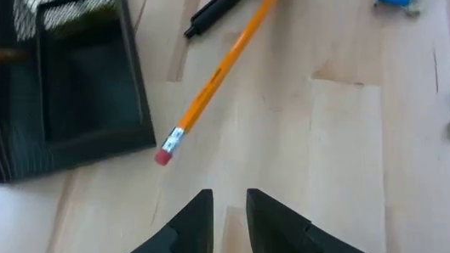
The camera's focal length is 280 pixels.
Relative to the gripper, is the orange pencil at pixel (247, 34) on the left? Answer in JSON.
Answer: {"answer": false}
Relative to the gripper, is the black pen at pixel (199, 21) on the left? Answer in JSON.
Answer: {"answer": true}
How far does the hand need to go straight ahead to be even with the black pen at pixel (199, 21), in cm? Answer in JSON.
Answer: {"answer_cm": 12.4}
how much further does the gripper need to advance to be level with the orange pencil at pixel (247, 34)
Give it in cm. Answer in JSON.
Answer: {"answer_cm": 11.1}
